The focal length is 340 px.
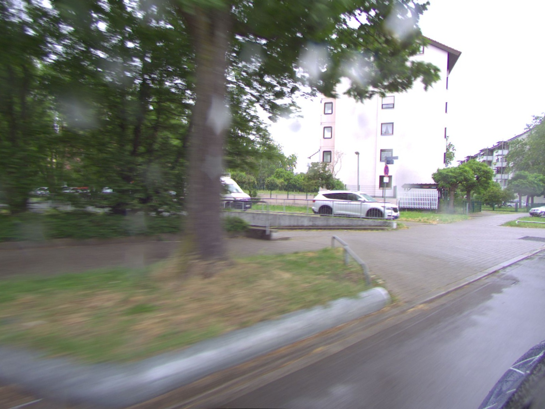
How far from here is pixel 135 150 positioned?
10470 mm

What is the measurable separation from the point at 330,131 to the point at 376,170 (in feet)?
22.4

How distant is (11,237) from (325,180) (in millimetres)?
25636

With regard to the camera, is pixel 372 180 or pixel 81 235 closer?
pixel 81 235

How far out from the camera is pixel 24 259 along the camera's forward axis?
6.11 m

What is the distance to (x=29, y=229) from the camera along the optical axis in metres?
7.19

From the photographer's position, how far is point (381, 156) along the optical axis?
37.3 metres

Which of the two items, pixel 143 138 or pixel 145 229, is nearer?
pixel 145 229

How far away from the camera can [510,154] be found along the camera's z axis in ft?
246

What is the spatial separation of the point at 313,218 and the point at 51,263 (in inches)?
557

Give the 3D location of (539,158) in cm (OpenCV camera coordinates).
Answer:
(5142, -850, 6914)

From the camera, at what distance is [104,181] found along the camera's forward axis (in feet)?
29.5

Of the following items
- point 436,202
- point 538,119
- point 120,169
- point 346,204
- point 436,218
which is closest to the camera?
point 120,169

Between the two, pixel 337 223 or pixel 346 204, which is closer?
pixel 337 223

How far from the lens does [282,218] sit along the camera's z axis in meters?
19.6

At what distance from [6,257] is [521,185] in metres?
56.6

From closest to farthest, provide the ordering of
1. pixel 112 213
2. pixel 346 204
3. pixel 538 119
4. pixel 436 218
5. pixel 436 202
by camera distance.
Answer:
pixel 112 213, pixel 346 204, pixel 436 218, pixel 436 202, pixel 538 119

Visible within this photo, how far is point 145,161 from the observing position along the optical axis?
31.5 ft

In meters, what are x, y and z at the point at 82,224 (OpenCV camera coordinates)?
(-4.66, 0.48, 8.03)

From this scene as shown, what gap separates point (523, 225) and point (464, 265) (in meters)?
15.1

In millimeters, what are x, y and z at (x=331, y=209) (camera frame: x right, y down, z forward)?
(3391, 269, 19780)

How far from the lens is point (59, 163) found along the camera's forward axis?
307 inches

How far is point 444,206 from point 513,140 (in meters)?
58.4
